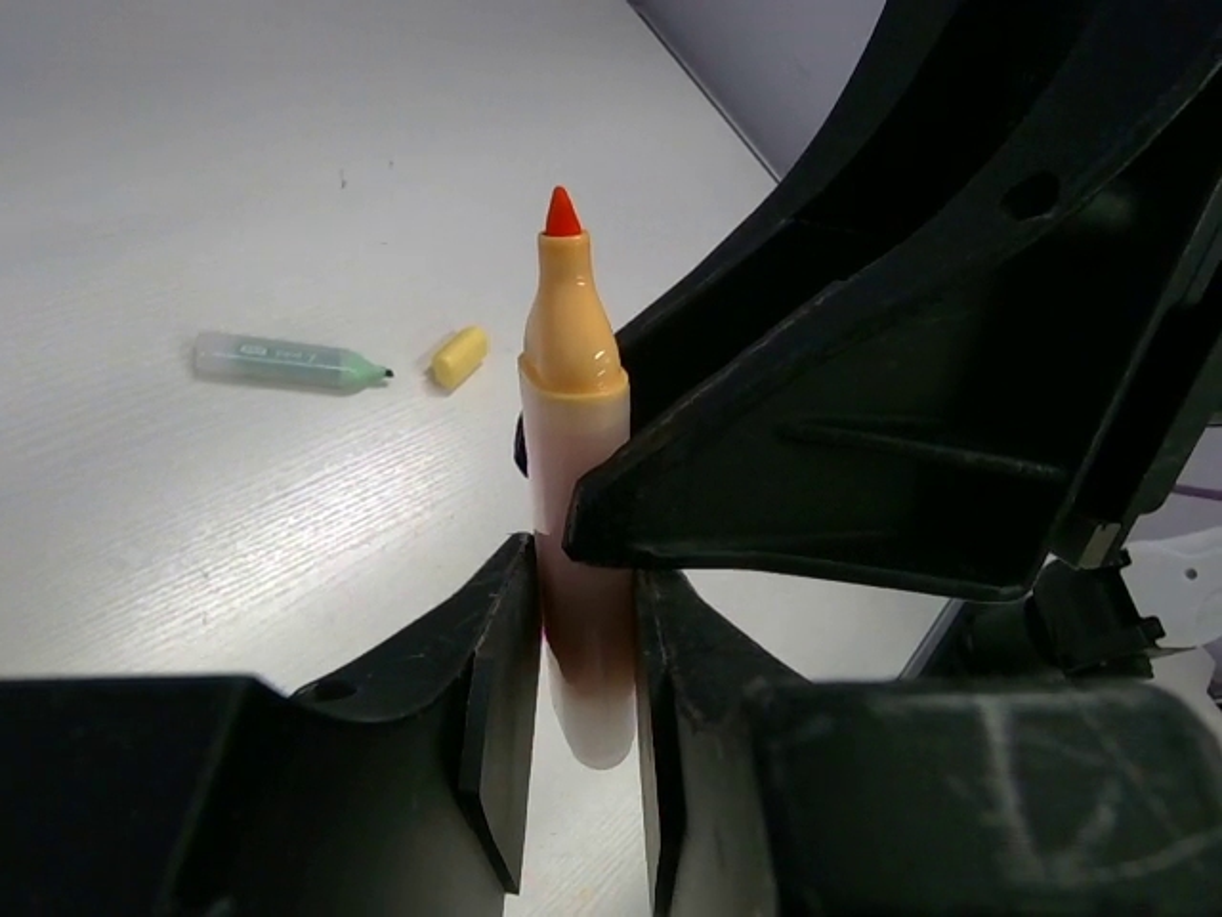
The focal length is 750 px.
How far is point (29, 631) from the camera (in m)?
0.308
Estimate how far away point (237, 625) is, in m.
0.348
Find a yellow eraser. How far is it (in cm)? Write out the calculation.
Position in the image: (457, 358)
Edge pixels: (434, 382), (484, 332)
Size in the image = sqrt((484 - 434)^2 + (382 - 332)^2) = 71 px
Real size ≈ 4.6 cm
Distance = focal length * real size / size in the image = 750 * 4.6 / 71 = 48.6 cm
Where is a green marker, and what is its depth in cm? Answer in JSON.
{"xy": [287, 358], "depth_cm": 41.0}
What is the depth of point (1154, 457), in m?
0.123
